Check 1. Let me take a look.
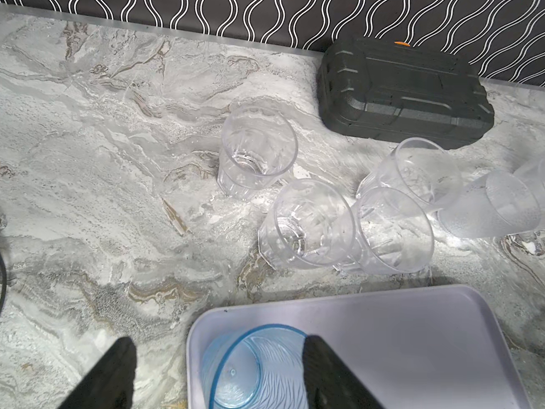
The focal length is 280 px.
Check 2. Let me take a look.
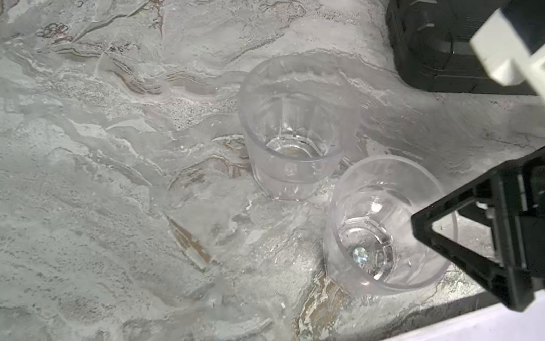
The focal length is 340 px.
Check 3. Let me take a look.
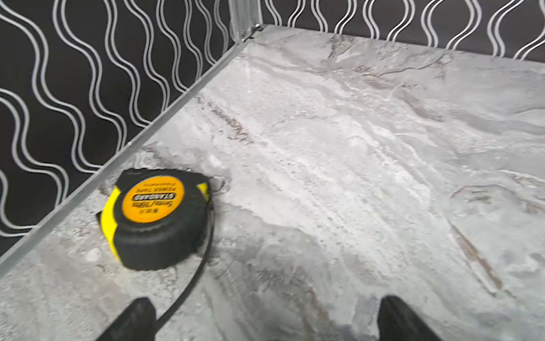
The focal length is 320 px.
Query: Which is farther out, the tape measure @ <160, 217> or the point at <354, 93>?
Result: The point at <354, 93>.
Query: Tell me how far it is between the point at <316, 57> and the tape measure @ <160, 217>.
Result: 29.7 cm.
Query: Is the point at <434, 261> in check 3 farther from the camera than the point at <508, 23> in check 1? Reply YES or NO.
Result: NO.
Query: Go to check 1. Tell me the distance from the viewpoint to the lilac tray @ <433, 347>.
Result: 37.4 cm.
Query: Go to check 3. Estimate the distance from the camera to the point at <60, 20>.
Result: 27.1 cm.
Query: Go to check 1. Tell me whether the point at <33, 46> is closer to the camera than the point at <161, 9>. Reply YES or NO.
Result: YES.
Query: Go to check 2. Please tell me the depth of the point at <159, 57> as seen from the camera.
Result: 36.3 cm.
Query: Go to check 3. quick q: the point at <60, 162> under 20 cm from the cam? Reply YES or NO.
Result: NO.
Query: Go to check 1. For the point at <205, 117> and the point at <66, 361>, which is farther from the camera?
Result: The point at <205, 117>.
